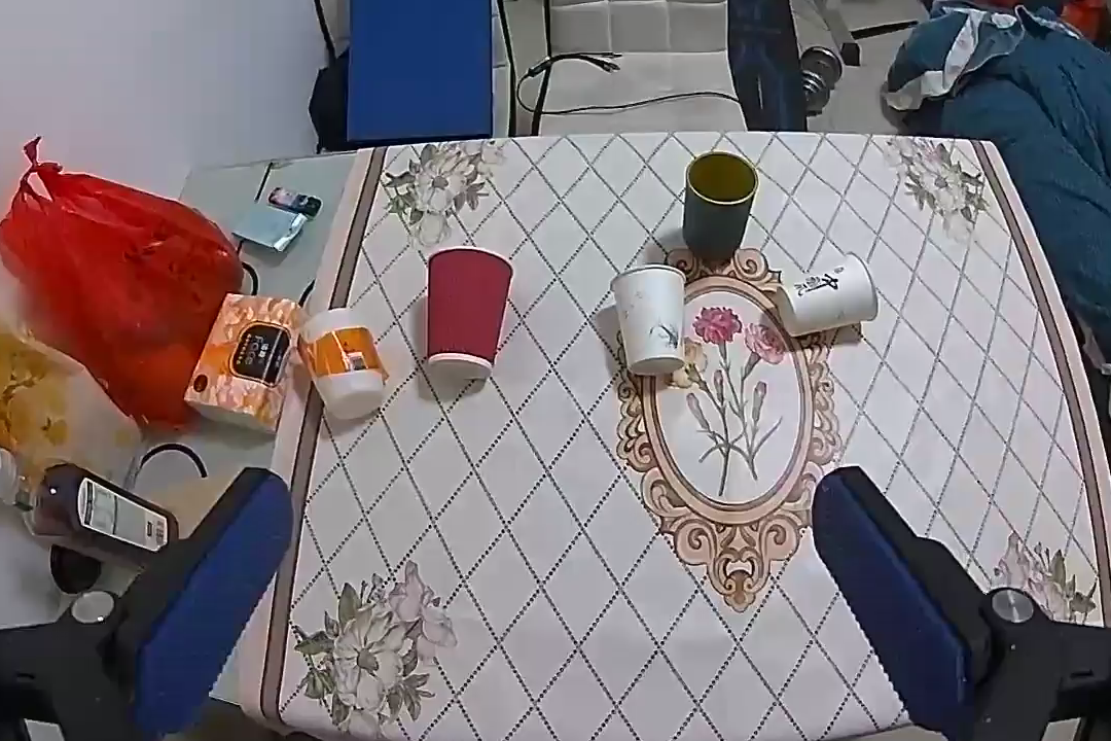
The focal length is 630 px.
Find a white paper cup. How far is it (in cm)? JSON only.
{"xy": [650, 318], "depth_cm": 59.3}
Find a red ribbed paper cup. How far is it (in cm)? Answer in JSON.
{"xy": [467, 316], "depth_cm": 60.9}
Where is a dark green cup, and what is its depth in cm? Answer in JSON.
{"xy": [719, 203], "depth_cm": 60.0}
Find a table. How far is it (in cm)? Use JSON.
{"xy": [753, 699], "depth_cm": 44.1}
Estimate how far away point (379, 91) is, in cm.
122.3
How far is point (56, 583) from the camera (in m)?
0.517
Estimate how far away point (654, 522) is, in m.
0.545
